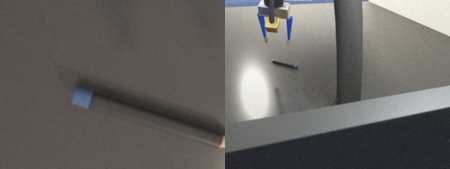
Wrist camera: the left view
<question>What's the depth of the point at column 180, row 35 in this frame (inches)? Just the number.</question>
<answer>6.4</answer>
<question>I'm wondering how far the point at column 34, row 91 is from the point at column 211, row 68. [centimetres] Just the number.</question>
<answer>10.5</answer>
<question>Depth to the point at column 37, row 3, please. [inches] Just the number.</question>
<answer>6.5</answer>
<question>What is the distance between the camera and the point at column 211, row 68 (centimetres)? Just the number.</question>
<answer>17.0</answer>
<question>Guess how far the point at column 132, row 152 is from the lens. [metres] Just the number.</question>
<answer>0.204</answer>
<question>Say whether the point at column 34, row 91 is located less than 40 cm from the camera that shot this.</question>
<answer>yes</answer>
